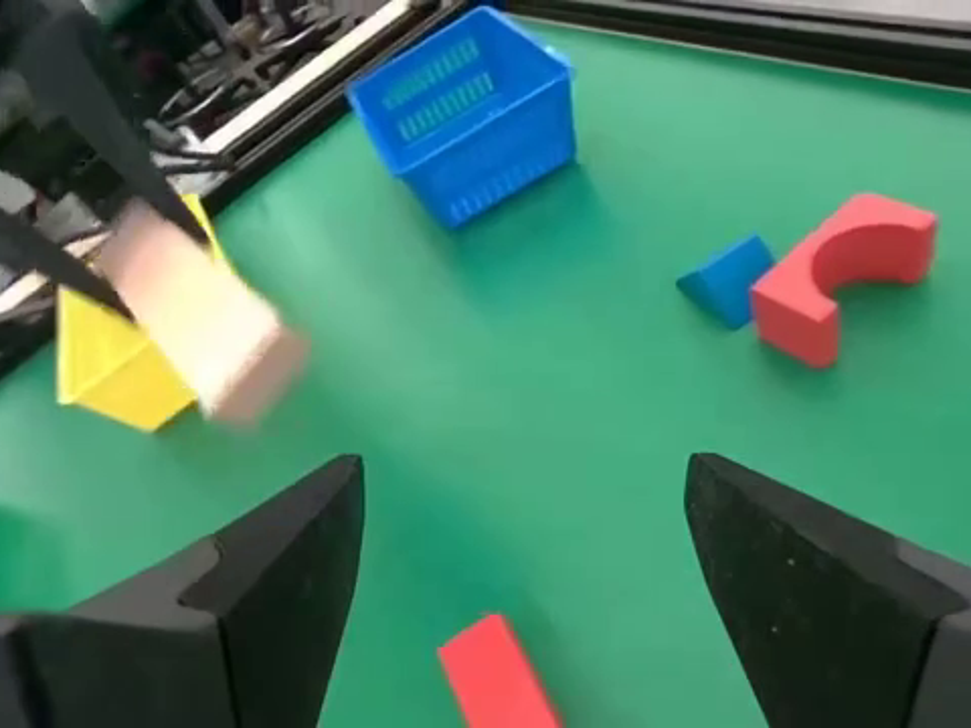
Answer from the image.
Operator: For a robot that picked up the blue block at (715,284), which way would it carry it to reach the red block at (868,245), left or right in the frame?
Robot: right
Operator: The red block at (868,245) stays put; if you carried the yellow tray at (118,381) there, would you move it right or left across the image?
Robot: right
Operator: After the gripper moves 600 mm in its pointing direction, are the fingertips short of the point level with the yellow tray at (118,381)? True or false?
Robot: false
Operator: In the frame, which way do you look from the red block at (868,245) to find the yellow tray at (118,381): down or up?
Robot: down
